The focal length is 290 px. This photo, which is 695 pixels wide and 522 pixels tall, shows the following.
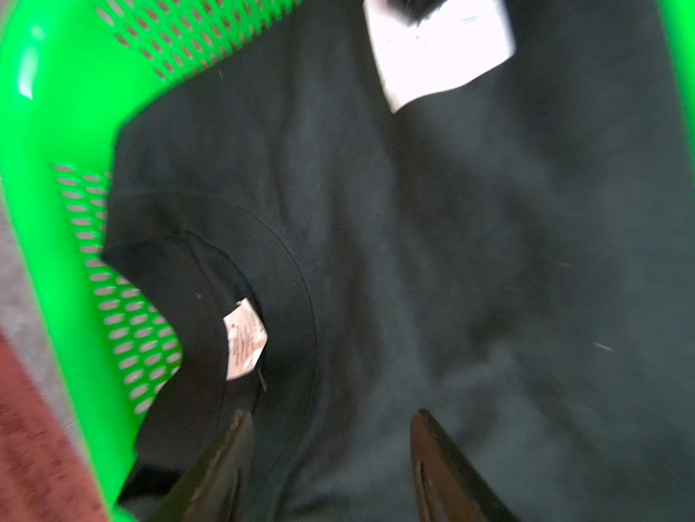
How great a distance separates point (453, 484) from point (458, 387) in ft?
0.259

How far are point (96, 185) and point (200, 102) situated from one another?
0.075 m

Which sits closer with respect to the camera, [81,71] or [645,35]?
[645,35]

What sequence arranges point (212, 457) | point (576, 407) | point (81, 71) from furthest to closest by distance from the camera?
point (81, 71)
point (576, 407)
point (212, 457)

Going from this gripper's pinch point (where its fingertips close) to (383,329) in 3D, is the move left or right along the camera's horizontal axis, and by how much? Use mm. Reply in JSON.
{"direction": "right", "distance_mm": 23}

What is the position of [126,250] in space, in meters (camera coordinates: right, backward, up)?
(-0.121, -0.152, 0.005)

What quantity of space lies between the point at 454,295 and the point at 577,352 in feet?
0.152

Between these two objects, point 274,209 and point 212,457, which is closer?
point 212,457

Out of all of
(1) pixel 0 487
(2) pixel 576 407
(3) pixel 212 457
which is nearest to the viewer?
(3) pixel 212 457

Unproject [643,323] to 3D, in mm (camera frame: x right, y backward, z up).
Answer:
(101, -107, -20)

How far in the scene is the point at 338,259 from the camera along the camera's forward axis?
15.0 centimetres

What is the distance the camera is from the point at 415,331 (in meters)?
0.142

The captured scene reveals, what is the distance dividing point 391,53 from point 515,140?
62 mm

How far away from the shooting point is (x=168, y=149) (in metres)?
0.163

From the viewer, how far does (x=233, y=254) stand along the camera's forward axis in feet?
0.518

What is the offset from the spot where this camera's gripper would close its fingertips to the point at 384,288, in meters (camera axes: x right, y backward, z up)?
(0.023, -0.049, 0.037)

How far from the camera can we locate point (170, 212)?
0.520ft

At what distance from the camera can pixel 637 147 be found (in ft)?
0.330

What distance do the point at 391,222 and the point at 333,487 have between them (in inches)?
5.26

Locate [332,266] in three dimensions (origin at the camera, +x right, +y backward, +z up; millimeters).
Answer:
(-8, -151, -2)

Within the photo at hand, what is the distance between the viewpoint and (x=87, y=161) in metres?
0.158

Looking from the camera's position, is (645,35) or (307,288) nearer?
(645,35)

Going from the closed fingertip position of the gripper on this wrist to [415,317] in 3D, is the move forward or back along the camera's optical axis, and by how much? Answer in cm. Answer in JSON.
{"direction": "forward", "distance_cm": 4.6}

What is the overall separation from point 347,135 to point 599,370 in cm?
13.5

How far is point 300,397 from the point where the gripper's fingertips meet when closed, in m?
0.069

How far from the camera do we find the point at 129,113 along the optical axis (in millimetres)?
172

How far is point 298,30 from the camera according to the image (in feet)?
0.480
